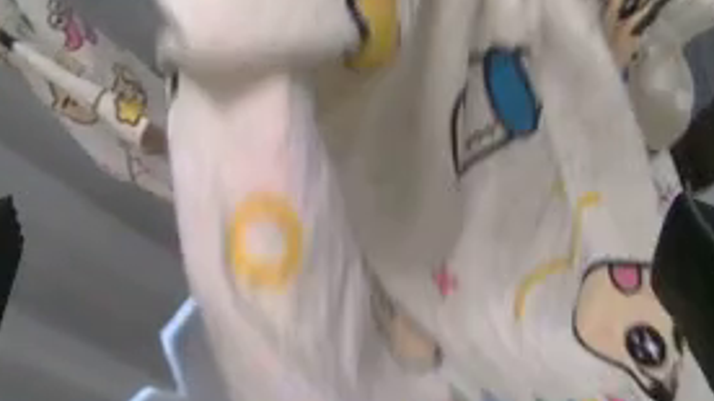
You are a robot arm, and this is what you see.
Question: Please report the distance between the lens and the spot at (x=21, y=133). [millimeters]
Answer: 1304 mm from the camera.

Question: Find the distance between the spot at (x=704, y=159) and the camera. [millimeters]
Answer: The depth is 1189 mm.

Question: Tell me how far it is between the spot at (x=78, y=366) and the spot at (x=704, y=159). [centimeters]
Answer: Approximately 105.4 cm.

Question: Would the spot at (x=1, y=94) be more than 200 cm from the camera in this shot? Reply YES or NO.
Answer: NO

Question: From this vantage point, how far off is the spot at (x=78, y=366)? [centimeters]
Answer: 143.6 cm, roughly.

